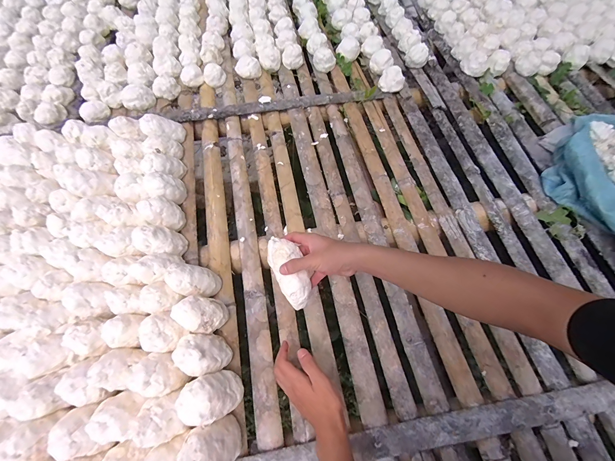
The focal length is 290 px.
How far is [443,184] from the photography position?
736 millimetres

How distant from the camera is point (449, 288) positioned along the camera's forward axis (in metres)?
0.380

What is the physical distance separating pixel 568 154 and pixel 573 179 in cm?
5.9

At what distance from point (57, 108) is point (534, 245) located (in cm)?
132.8

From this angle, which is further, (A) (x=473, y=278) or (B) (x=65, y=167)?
(B) (x=65, y=167)

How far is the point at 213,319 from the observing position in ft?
1.848

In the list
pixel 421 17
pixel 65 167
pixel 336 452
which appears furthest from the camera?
pixel 421 17

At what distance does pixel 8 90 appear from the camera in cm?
86.0

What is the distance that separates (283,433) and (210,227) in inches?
18.58

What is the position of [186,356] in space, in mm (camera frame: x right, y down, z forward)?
(-211, 219, 501)

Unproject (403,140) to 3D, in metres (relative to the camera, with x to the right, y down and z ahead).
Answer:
(0.271, -0.252, 0.808)

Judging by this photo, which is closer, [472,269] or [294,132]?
[472,269]

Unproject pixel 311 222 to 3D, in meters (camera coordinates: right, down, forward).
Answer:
(0.009, -0.021, 0.711)

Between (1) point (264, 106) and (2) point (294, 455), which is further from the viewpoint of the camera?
(1) point (264, 106)

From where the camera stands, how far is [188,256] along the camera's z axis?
669 millimetres

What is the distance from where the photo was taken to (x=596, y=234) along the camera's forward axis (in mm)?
660

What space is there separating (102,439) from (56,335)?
22.1cm

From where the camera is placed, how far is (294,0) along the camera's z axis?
1036 mm

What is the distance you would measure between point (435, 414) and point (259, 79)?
3.208 ft

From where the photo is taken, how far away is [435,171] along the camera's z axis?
2.485 feet

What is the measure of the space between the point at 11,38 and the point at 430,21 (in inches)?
55.43

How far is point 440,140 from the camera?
80.4cm

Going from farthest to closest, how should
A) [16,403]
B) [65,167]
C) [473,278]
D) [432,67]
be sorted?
[432,67] → [65,167] → [16,403] → [473,278]
